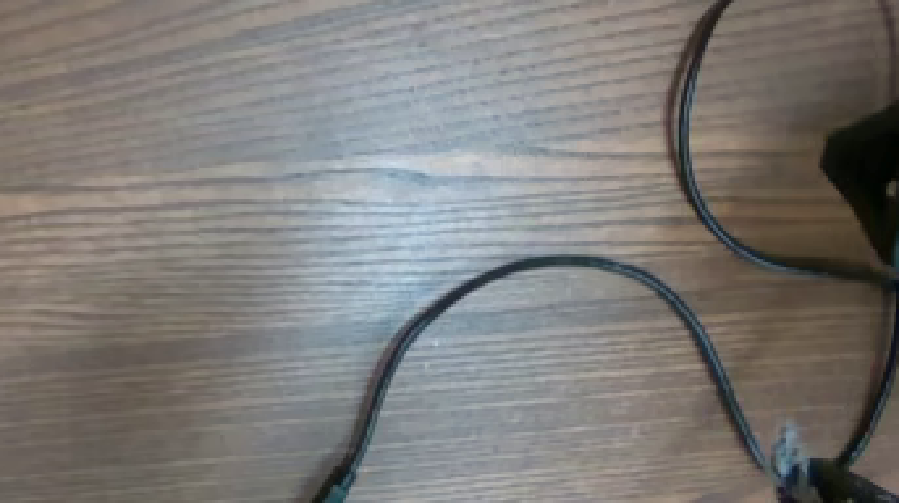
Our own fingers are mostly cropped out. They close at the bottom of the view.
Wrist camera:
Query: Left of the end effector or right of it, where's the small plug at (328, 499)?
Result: left
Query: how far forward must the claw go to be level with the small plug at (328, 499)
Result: 19.4 centimetres
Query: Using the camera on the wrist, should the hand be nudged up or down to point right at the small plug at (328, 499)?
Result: down
